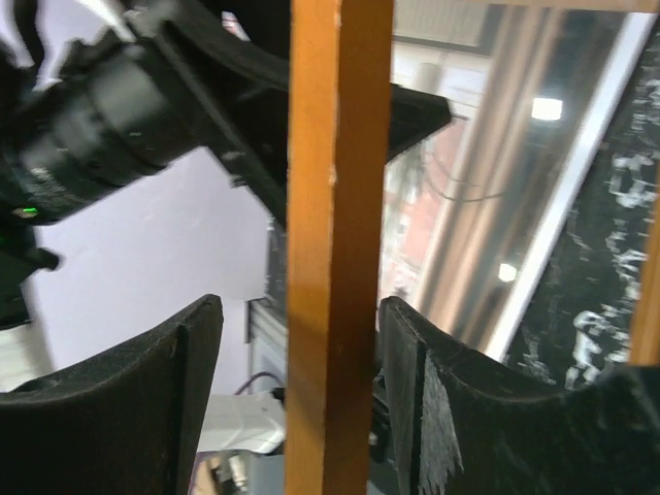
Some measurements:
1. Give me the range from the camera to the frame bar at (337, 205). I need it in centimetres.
approx. 12.2 centimetres
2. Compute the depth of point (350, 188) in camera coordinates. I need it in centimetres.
approx. 12.4 centimetres
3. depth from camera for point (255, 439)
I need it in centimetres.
approx. 55.0 centimetres
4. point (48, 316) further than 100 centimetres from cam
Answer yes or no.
no
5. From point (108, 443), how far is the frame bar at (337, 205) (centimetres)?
approx. 7.8 centimetres
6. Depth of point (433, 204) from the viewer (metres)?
approx. 0.509 metres
